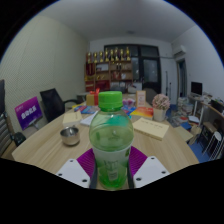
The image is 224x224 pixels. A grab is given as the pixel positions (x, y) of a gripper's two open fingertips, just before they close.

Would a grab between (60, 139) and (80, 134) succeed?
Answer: Yes

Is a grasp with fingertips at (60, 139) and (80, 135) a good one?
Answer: Yes

